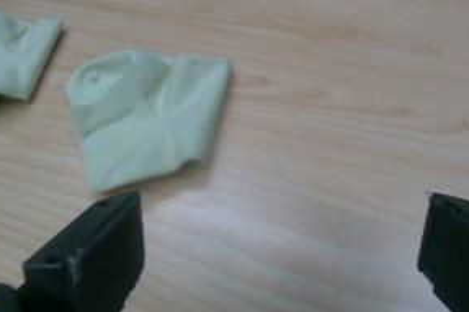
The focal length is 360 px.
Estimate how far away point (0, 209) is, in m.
0.191
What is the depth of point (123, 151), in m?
0.197
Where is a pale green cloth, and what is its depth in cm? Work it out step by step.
Location: (146, 95)
Edge pixels: (77, 129), (225, 95)
Apparent size = sqrt((225 - 77)^2 + (129 - 95)^2) = 152 px
True size ≈ 9.0 cm
Depth = focal length * true size / apparent size = 360 * 9.0 / 152 = 21.3 cm
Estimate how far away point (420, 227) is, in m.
0.169
